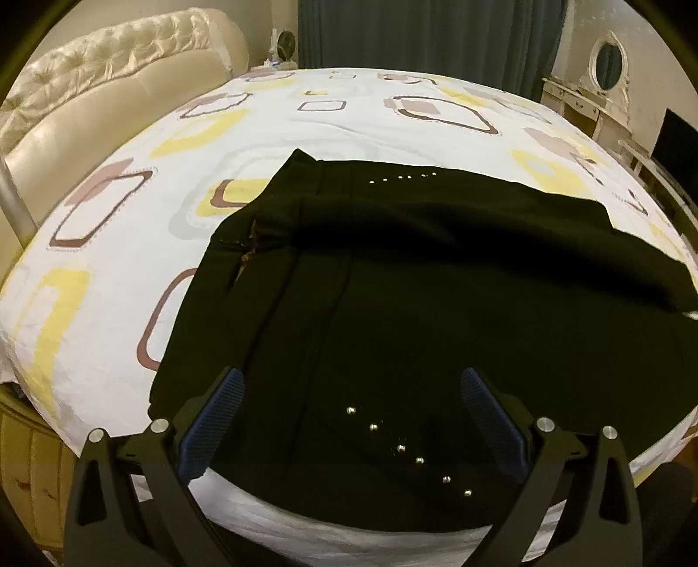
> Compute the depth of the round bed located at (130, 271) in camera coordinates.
0.191 m
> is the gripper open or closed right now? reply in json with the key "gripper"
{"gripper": "open"}
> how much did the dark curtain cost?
can't tell from the photo
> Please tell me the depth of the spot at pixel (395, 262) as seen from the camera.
0.183 m
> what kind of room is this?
a bedroom
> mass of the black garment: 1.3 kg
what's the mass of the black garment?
the black garment has a mass of 1.3 kg.
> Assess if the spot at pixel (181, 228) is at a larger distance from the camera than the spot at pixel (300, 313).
yes
